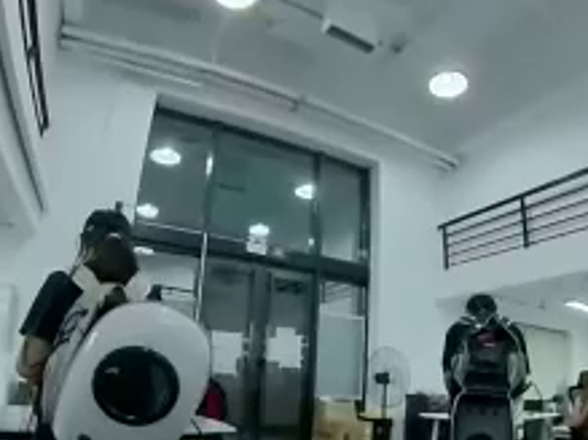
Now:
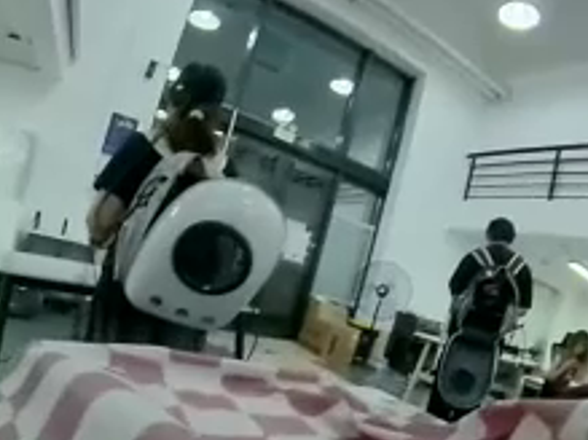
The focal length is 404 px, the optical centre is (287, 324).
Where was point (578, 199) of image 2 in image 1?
[554, 238]
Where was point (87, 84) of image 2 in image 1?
[58, 233]
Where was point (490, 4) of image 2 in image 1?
[419, 81]
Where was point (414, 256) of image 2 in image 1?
[407, 336]
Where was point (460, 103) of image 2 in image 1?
[417, 180]
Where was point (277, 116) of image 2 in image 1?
[251, 232]
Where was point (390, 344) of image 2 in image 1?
[407, 430]
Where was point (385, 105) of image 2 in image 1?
[348, 200]
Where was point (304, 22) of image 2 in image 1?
[256, 140]
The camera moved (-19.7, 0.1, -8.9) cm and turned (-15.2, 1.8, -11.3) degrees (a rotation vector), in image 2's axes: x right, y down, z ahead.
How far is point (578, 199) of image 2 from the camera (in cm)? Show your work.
Match in image 1: (554, 238)
Lens distortion: too large to triangulate
Depth by eye ≈ 454.5 cm
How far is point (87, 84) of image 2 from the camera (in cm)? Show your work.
Match in image 1: (58, 233)
Lens distortion: too large to triangulate
Depth by eye ≈ 365.6 cm
